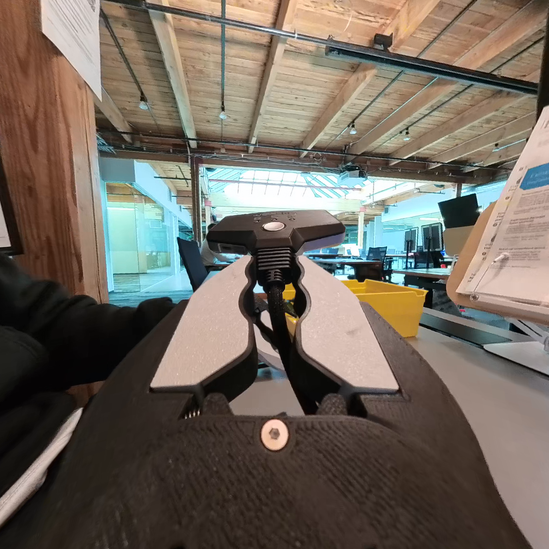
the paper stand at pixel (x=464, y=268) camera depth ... 0.451 m
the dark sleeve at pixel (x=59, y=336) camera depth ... 0.328 m
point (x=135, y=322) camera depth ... 0.380 m
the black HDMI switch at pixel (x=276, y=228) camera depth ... 0.157 m
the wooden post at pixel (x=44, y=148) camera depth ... 0.664 m
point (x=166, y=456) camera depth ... 0.047 m
